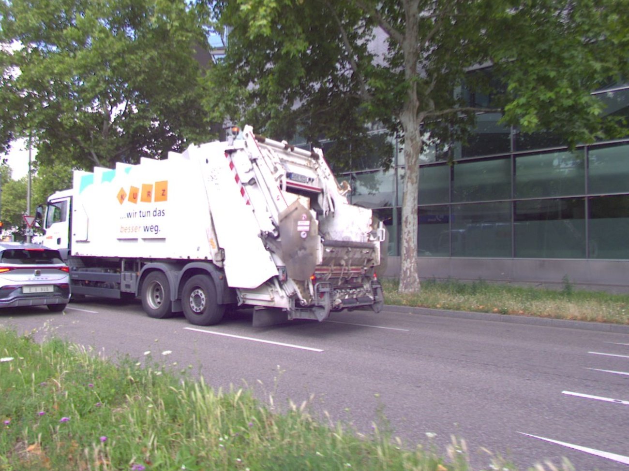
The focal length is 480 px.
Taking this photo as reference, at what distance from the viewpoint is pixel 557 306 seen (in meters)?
12.6

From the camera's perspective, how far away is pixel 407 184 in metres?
8.56

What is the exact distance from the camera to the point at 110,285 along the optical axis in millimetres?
8662

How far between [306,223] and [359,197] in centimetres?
90

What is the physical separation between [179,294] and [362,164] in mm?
5260

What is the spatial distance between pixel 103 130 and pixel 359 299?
21.7 metres

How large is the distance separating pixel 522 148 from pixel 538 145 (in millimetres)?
672

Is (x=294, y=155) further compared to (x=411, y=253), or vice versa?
(x=294, y=155)

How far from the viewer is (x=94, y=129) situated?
22658 millimetres

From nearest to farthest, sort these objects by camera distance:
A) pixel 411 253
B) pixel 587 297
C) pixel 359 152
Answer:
pixel 411 253
pixel 359 152
pixel 587 297

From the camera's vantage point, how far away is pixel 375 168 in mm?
7106

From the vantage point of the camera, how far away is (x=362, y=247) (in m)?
7.10

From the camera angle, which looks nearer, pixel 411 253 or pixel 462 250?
pixel 411 253

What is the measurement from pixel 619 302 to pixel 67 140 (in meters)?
24.2

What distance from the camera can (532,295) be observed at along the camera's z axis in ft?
46.6

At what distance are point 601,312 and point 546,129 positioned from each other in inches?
653

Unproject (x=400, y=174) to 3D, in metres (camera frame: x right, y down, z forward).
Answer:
(1.43, -1.00, 8.45)

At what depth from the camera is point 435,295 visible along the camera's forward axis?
7.39 metres

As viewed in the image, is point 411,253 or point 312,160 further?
point 312,160

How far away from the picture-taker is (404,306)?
6979mm

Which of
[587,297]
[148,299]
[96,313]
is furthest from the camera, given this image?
[587,297]

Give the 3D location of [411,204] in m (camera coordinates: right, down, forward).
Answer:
(1.29, -0.41, 6.82)

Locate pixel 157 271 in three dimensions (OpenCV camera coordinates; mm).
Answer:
(-3937, 889, 11758)
